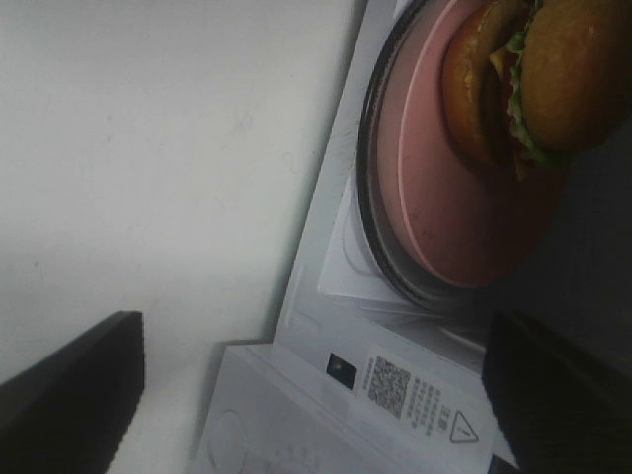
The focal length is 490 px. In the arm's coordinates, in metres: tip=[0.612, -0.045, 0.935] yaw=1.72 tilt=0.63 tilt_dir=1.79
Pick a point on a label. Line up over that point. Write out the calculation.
Label: at (415, 390)
Where the gripper would land: (100, 184)
Gap right in the image ≈ 0.072 m
Gap up in the image ≈ -0.062 m
Image right, in the arm's axes = (cos(yaw), sin(yaw)) = (cos(1.72), sin(1.72)) = (-0.149, 0.989)
Image up, in the arm's axes = (-sin(yaw), cos(yaw)) = (-0.989, -0.149)
Move = gap right × image right + gap up × image up = 0.072 × (-0.149, 0.989) + (-0.062) × (-0.989, -0.149) = (0.051, 0.080) m
Goal = tip + move = (0.612, -0.045) + (0.051, 0.080) = (0.663, 0.035) m
Length of the move = √(0.051² + 0.080²) = 0.095 m
Lined up already (within 0.02 m)? 0.095 ≥ 0.02, so no
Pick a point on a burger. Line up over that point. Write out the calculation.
Burger: at (553, 80)
Where the gripper would land: (100, 184)
Gap right in the image ≈ 0.212 m
Gap up in the image ≈ 0.055 m
Image right, in the arm's axes = (cos(yaw), sin(yaw)) = (cos(1.72), sin(1.72)) = (-0.149, 0.989)
Image up, in the arm's axes = (-sin(yaw), cos(yaw)) = (-0.989, -0.149)
Move = gap right × image right + gap up × image up = 0.212 × (-0.149, 0.989) + 0.055 × (-0.989, -0.149) = (-0.086, 0.201) m
Goal = tip + move = (0.612, -0.045) + (-0.086, 0.201) = (0.526, 0.156) m
Length of the move = √((-0.086)² + 0.201²) = 0.219 m
Lined up already (within 0.02 m)? 0.219 ≥ 0.02, so no
